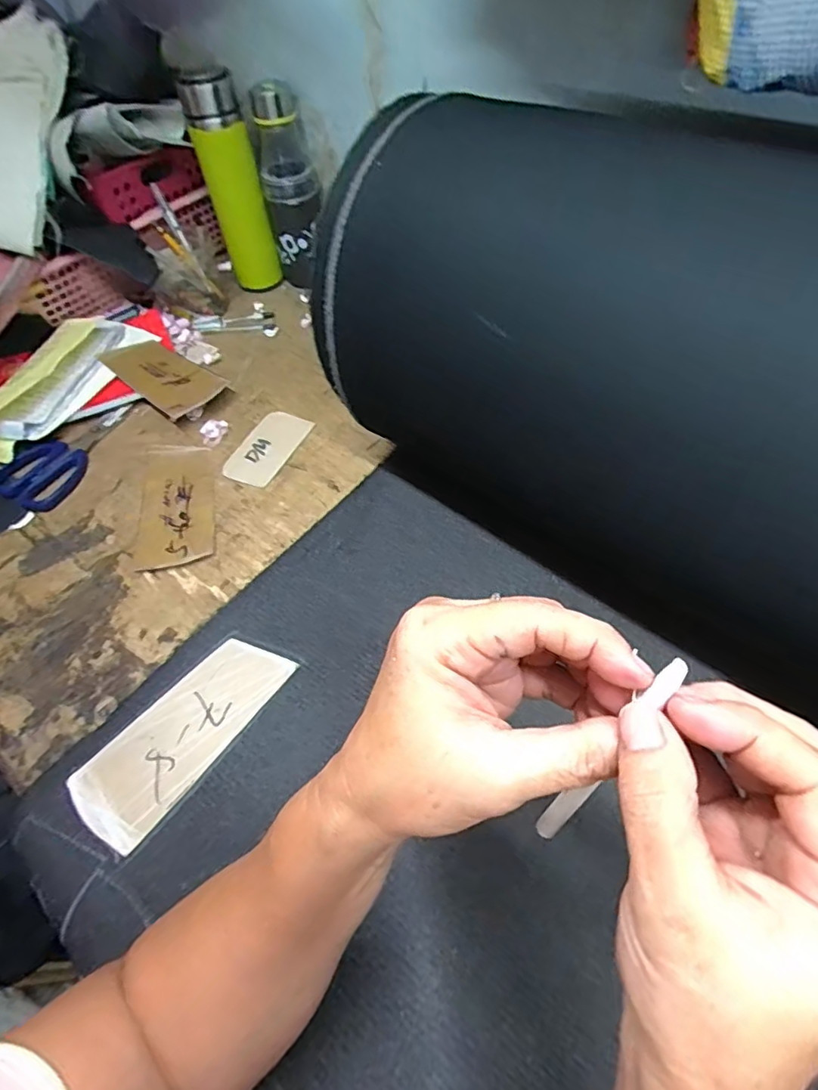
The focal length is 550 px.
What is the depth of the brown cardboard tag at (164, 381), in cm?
63.8
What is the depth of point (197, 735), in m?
0.404
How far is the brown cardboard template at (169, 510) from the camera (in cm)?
54.1
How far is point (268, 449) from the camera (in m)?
0.578
